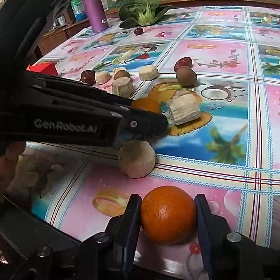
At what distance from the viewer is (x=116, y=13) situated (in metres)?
1.31

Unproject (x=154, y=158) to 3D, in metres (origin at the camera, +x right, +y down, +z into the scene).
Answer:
(0.010, 0.014, 0.149)

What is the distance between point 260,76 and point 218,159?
15.2 centimetres

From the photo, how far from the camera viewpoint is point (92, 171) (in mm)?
167

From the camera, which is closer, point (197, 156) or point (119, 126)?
point (119, 126)

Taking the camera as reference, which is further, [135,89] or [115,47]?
[115,47]

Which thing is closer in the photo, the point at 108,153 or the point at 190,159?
the point at 190,159

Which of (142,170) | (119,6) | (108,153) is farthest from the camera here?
(119,6)

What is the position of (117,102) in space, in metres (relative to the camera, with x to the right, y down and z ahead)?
(-0.021, -0.034, 0.178)

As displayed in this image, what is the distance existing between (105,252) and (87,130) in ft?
0.20

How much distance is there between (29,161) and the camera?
19.9cm

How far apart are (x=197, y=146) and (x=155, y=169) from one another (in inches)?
1.56

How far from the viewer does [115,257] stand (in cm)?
7.1

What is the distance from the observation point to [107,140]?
10.9 centimetres

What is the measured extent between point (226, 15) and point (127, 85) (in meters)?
0.46

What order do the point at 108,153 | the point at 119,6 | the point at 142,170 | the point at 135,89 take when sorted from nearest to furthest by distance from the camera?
the point at 142,170 < the point at 108,153 < the point at 135,89 < the point at 119,6

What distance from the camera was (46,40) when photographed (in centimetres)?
152.7

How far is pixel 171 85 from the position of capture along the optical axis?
0.779 ft

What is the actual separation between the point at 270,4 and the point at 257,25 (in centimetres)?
92.2

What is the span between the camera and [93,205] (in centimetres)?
14.2

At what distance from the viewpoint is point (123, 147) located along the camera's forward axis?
0.15 meters

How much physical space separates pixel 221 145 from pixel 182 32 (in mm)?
346

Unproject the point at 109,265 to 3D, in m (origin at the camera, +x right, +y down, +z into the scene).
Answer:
(-0.014, 0.050, 0.067)
